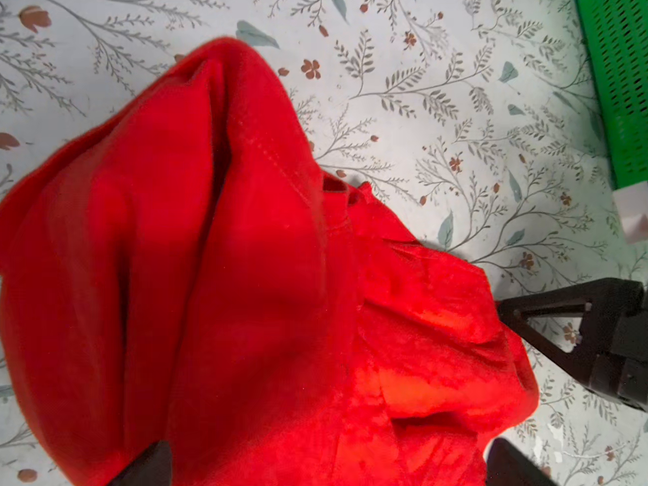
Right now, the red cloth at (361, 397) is four inches from the gripper tips.
